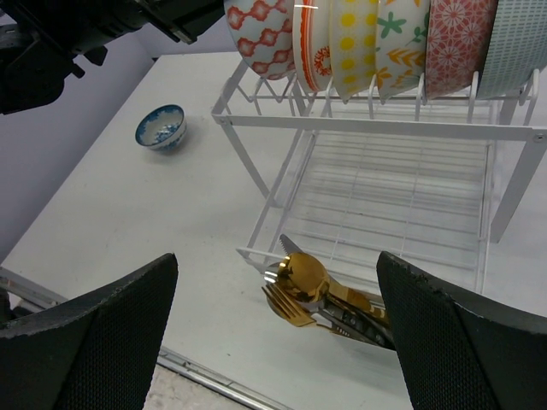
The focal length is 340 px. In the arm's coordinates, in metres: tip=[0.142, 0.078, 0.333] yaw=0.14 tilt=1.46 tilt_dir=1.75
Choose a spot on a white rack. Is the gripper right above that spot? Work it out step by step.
White rack: pixel (394, 177)
Where the gripper would land: (364, 363)
Offset right in the image ≈ 0.082 m
Offset up in the image ≈ 0.268 m
Image right, in the arm's axes = (cos(yaw), sin(yaw)) = (cos(0.14), sin(0.14)) = (0.990, 0.140)
Image up, in the arm's axes = (-sin(yaw), cos(yaw)) = (-0.140, 0.990)
Move = offset right × image right + offset up × image up = 0.082 × (0.990, 0.140) + 0.268 × (-0.140, 0.990) = (0.044, 0.277) m
Goal = tip + move = (0.142, 0.078) + (0.044, 0.277) = (0.186, 0.355) m
Distance to move = √(0.044² + 0.277²) = 0.280 m
Lined up (within 0.02 m)? 0.280 ≥ 0.02, so no
